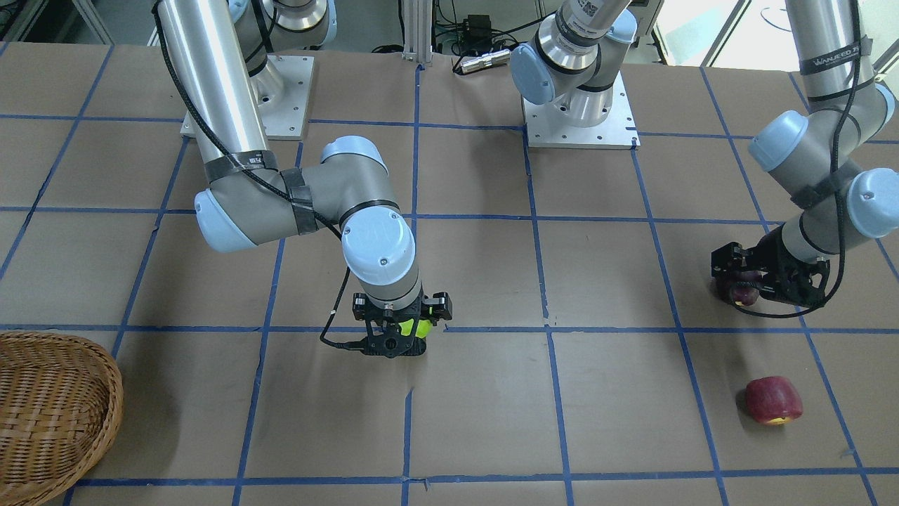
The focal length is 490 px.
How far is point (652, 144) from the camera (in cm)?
109.8
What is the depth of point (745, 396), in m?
0.812
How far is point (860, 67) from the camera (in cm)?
63.8
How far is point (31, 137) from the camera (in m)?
1.035
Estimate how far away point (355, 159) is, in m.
0.584
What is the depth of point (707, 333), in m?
0.874
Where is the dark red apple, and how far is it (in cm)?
(724, 285), 87.7 cm
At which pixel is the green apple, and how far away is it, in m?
(407, 325), 0.649 m
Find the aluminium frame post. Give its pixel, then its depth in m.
(418, 15), 1.086 m
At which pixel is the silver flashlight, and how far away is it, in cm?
(486, 60), 118.6 cm
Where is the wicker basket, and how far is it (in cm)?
(62, 398), 75.2 cm
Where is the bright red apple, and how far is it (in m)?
(773, 400), 0.755 m
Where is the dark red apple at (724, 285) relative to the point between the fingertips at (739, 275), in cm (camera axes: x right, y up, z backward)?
-2.5, -1.8, -0.3
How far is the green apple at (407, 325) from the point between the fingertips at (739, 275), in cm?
61.9
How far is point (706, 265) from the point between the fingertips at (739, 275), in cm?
7.6
